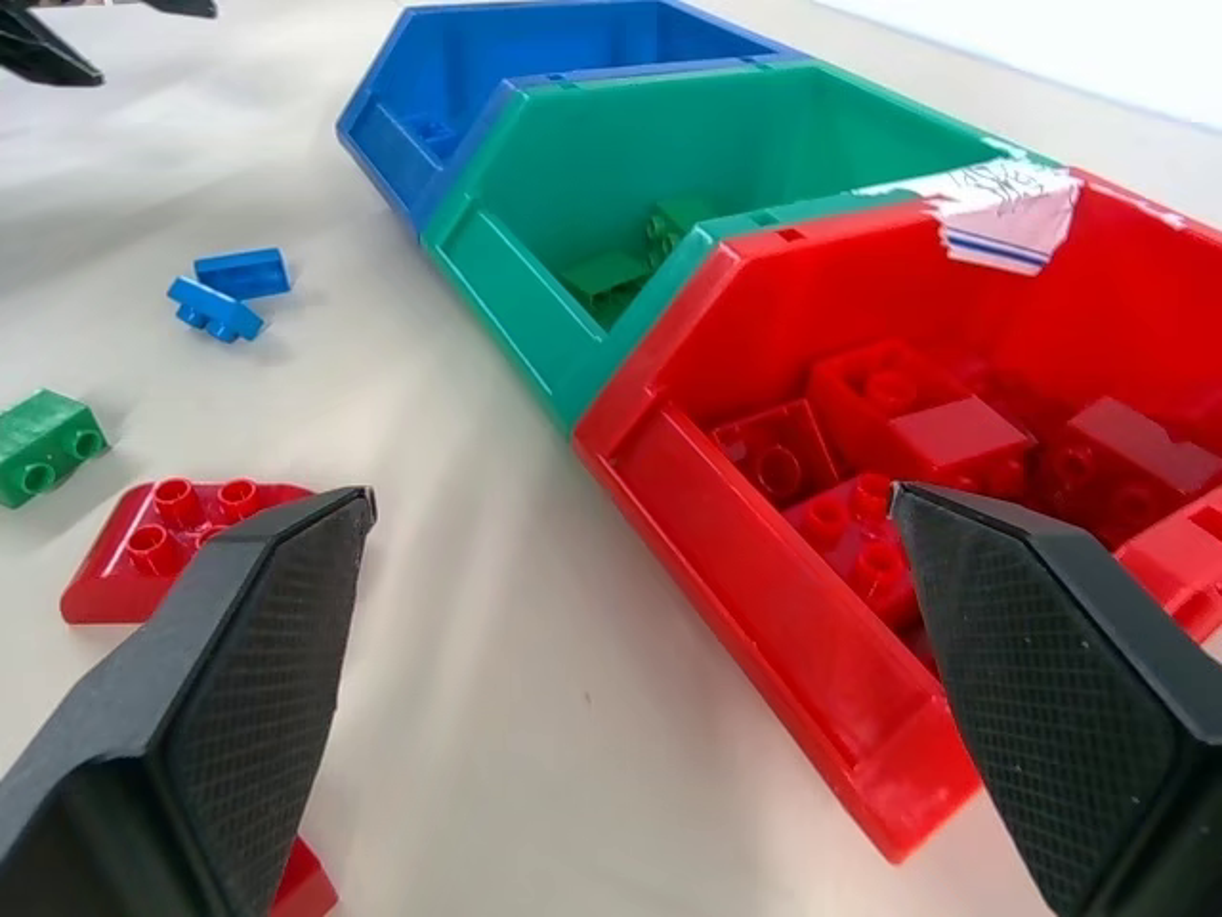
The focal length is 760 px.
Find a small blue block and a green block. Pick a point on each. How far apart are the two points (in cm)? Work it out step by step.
Small blue block: at (210, 310), depth ≈ 26.5 cm
Green block: at (766, 144), depth ≈ 31.5 cm
Offset across the image ≈ 22.1 cm
Depth offset = 31.5 − 26.5 = 5.0 cm
Straight-line distance = √(offset across the image² + depth offset²) = √(22.1² + 5.0²) = 22.7 cm
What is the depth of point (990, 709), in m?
0.08
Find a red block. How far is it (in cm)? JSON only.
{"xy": [159, 524], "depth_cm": 19.1}
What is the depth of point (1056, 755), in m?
0.07
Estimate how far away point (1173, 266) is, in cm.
21.4
